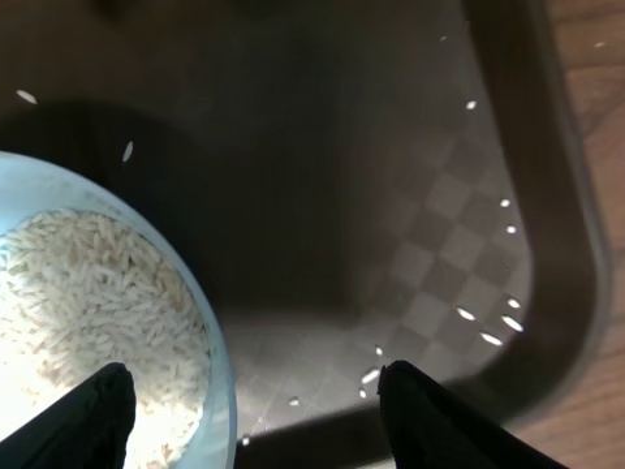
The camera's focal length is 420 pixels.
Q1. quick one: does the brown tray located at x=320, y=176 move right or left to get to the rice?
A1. Left.

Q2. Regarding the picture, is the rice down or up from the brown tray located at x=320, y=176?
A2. Down.

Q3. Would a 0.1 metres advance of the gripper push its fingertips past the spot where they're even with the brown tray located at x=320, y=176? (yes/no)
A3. Yes.

